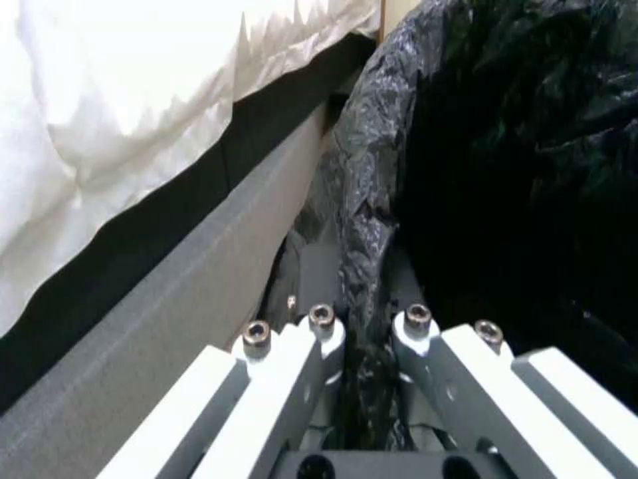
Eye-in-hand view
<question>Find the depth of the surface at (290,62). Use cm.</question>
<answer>61.3 cm</answer>
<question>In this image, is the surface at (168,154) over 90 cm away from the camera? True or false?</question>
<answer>false</answer>
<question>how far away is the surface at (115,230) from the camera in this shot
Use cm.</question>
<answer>36.5 cm</answer>
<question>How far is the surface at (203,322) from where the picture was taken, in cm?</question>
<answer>51.2 cm</answer>
